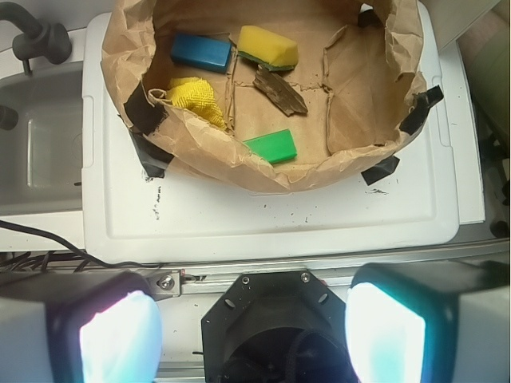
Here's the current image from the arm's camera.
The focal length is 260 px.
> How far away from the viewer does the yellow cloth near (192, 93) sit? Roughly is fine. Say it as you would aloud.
two hundred twenty-four millimetres
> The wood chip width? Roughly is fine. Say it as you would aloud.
twenty-three millimetres
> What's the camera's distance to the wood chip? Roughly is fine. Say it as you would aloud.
two hundred seventy-five millimetres
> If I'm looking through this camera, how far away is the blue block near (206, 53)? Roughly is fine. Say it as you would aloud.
two hundred seventy-six millimetres
